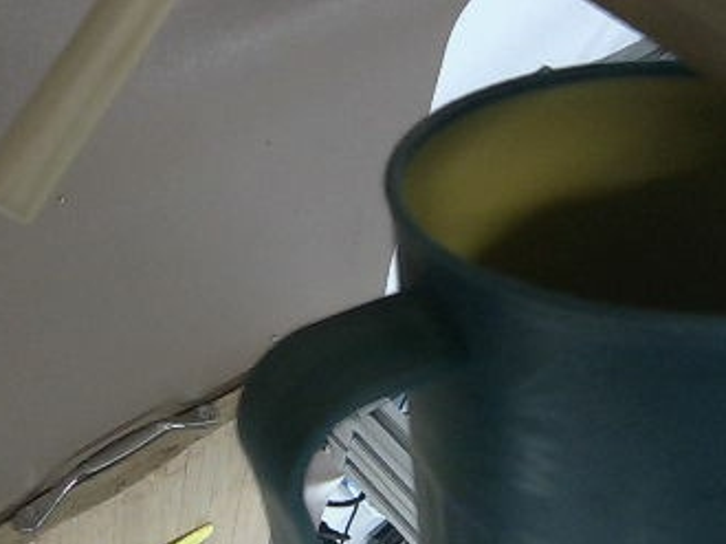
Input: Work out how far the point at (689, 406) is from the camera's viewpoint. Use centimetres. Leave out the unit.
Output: 12
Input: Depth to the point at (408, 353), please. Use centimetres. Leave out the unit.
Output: 13
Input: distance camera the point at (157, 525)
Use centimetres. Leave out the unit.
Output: 57
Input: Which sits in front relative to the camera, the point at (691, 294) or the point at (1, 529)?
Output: point at (691, 294)
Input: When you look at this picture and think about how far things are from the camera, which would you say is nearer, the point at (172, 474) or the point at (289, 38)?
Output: point at (289, 38)
